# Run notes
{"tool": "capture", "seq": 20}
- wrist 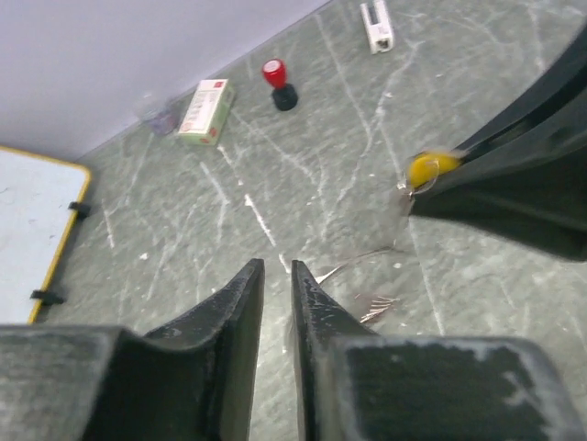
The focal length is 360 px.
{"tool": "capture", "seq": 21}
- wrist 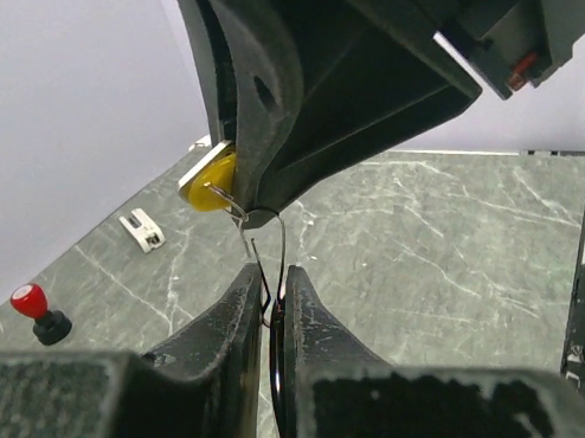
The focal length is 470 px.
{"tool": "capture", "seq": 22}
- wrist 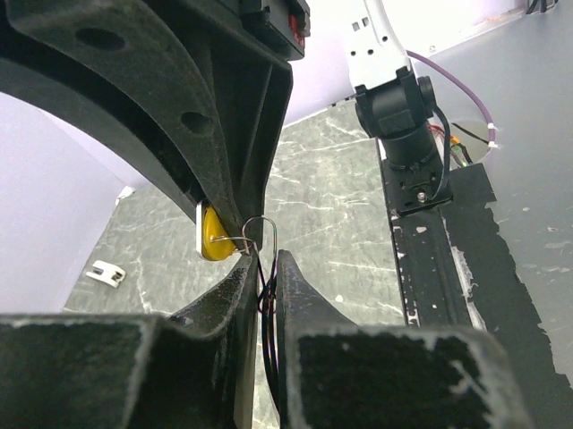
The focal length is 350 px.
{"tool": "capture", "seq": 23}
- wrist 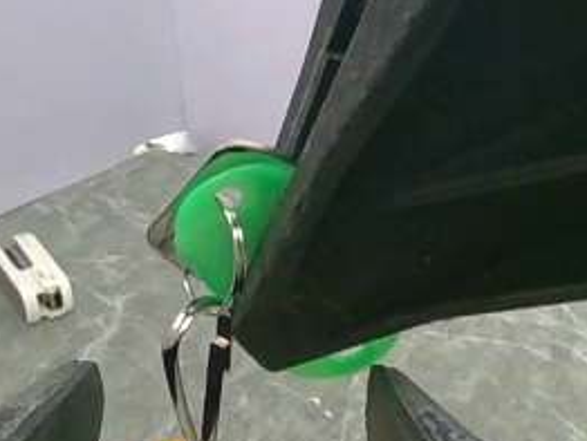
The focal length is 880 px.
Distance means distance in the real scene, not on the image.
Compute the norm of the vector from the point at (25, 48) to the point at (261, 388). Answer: Looks like 0.424 m.
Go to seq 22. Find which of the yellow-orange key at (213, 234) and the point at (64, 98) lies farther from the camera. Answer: the yellow-orange key at (213, 234)
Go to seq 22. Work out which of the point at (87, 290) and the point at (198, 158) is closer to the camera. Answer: Going with the point at (198, 158).
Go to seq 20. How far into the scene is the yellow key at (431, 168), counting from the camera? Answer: About 0.161 m.
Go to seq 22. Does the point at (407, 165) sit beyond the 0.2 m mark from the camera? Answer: Yes
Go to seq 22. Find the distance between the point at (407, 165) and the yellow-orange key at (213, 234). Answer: Best guess: 0.405 m.
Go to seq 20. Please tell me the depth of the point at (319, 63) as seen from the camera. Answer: About 0.603 m.
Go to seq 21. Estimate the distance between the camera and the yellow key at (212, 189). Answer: Maybe 0.128 m.
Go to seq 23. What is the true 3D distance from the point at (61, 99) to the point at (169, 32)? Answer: Estimated: 0.154 m.
